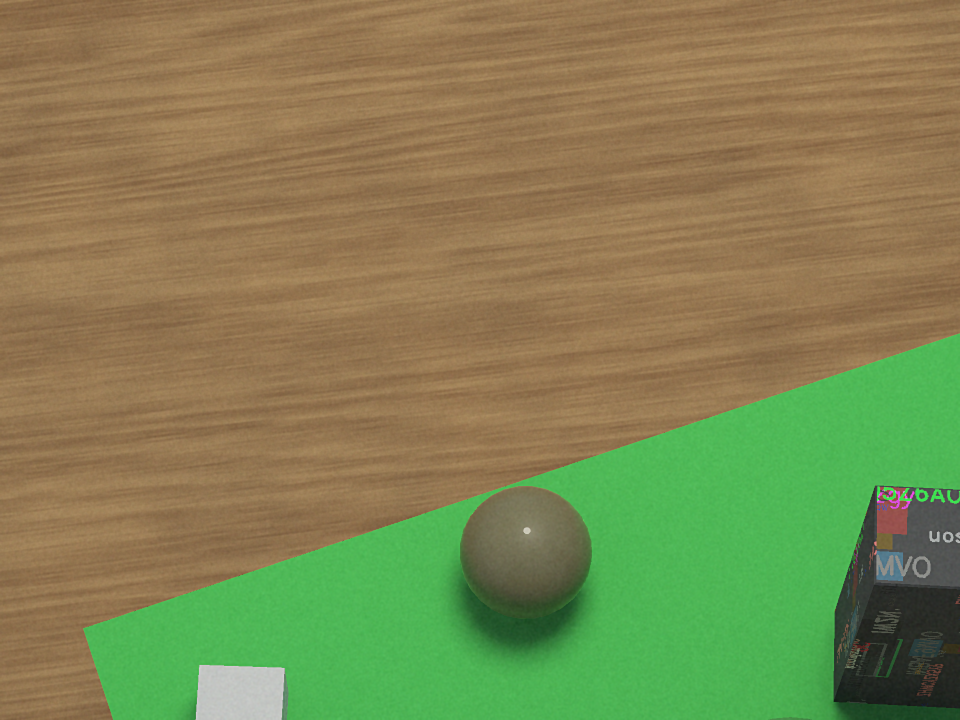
> What is the depth value of the ball located at (525, 552)? Use a full sentence.
The distance between the lens and the ball located at (525, 552) is 147 cm.
> Who is nearer to the camera, the spot at (20, 143) or the spot at (932, 555)? Use a full sentence.
Of the spot at (20, 143) and the spot at (932, 555), the shallower in depth is the spot at (932, 555).
> How far does the camera sit from the spot at (889, 598)? Use a full sentence.
In camera coordinates, the spot at (889, 598) has a depth of 137 cm.
> distance camera the spot at (750, 695)
Use a full sentence.
The distance between the lens and the spot at (750, 695) is 151 cm.
> For this image, determine the depth of the spot at (359, 290). Use a full sentence.
Relative to the camera, the spot at (359, 290) sits at a depth of 158 cm.
> Please report the distance between the lens and the spot at (65, 280). Use a full sentence.
In this image, the depth of the spot at (65, 280) is roughly 158 cm.
> Find the depth of the spot at (858, 658). Use a full sentence.
The spot at (858, 658) has a depth from the camera of 145 cm.
